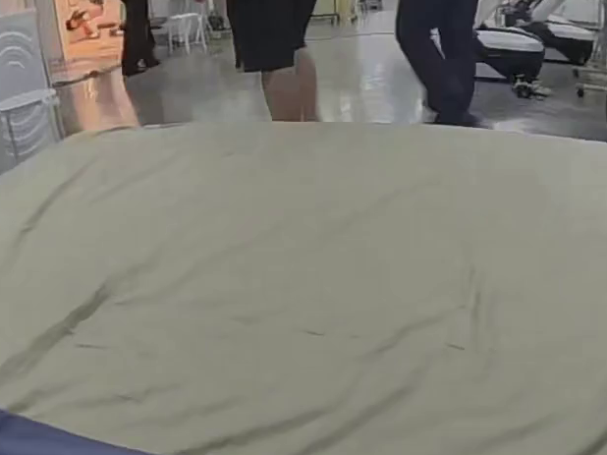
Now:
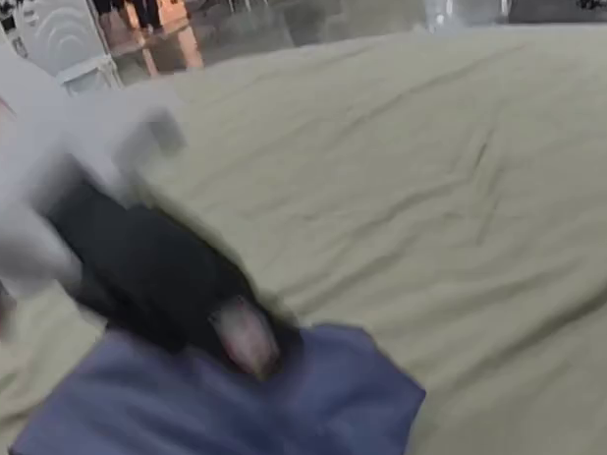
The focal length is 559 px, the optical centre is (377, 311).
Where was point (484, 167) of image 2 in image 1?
[476, 294]
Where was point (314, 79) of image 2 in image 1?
[287, 163]
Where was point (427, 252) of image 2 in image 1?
[438, 384]
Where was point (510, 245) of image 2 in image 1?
[513, 382]
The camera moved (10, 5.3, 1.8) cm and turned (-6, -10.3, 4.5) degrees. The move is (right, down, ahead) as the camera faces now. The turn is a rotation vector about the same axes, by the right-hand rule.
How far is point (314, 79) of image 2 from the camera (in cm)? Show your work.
Same point in image 1: (287, 163)
Lens distortion: too large to triangulate
Depth ≈ 93.3 cm
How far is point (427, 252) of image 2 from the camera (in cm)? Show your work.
Same point in image 1: (438, 384)
Lens distortion: small
With the camera's turn undone = (438, 384) rotated by (6, 10.3, -4.5) degrees = (545, 317)
Parallax in x = 545 - 427 = 118 px
Pixels from centre = 545 - 377 = 168 px
Depth = (focal length · move right - pixels from centre · move ahead) / parallax = (559 · 10 - 168 · 1.8) / 118 = (5590 - 302.4) / 118 = 5287.6 / 118 = 44.8 cm
